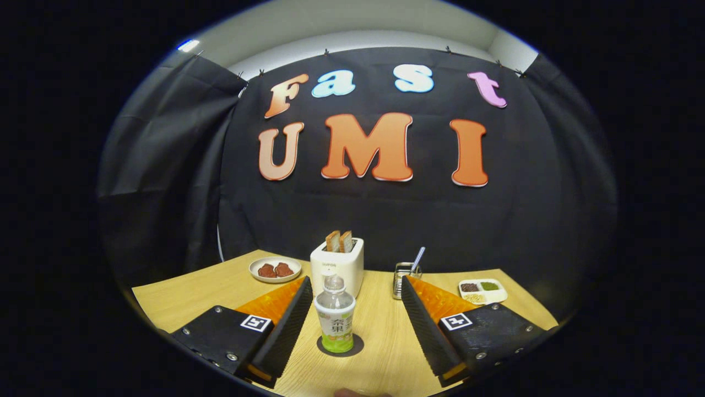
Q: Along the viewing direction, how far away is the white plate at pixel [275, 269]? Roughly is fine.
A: 54 cm
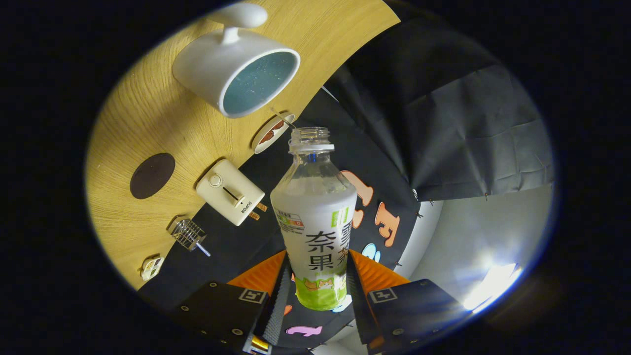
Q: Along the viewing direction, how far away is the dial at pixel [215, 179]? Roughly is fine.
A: 32 cm
